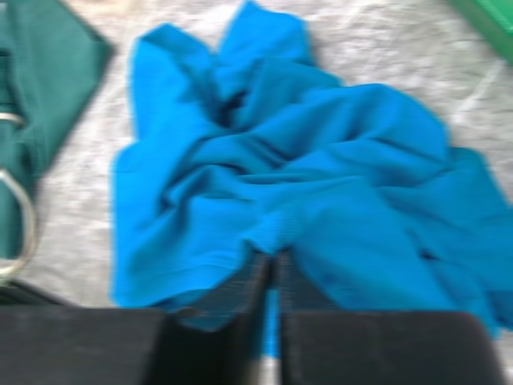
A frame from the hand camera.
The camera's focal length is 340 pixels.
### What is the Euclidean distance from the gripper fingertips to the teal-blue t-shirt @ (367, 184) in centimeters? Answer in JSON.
{"answer_cm": 6.9}

